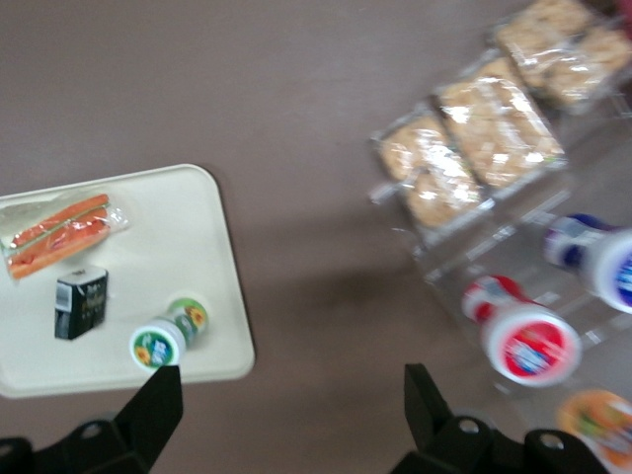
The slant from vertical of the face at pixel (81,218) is 13 deg.
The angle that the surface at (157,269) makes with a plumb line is 90 deg.
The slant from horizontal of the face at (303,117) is 0 deg.
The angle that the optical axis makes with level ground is 75 deg.
